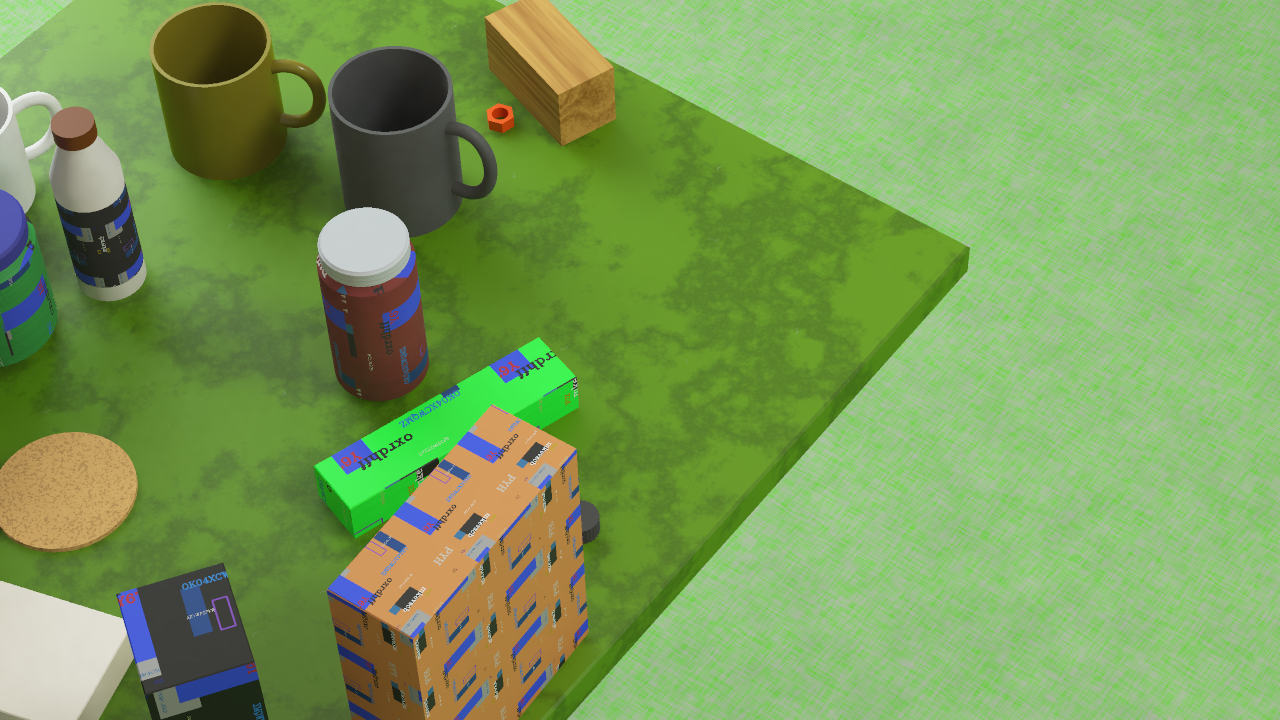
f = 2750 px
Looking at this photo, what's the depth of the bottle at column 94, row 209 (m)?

1.91 meters

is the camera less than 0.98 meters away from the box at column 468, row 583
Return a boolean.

false

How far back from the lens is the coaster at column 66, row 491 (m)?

1.87 meters

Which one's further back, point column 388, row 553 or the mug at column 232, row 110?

the mug at column 232, row 110

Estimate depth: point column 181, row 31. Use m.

2.05 meters

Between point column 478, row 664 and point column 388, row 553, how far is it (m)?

0.11 meters

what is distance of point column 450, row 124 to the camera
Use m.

1.96 meters

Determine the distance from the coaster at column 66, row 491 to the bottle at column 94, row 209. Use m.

0.20 meters

